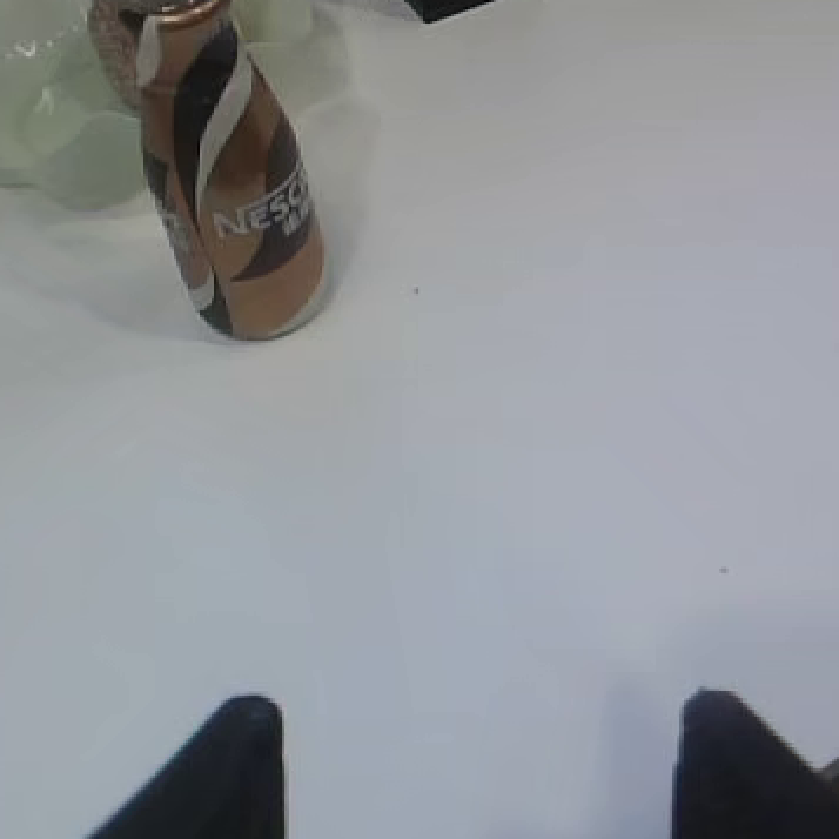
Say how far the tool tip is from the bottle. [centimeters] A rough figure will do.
33
